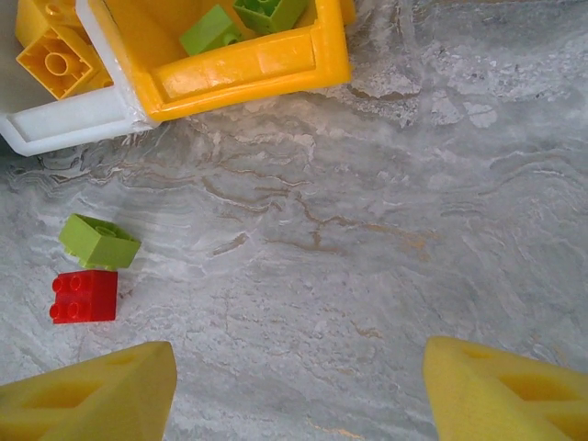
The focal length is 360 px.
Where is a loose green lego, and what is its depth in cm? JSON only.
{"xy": [98, 241], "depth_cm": 20.6}
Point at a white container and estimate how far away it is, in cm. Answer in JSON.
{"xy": [64, 124], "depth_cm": 23.0}
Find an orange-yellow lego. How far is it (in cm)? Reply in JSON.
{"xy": [55, 57], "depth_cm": 22.3}
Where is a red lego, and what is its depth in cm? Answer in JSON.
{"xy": [84, 296], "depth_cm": 21.6}
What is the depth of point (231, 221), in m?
0.213
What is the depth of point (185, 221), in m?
0.226
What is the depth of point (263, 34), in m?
0.221
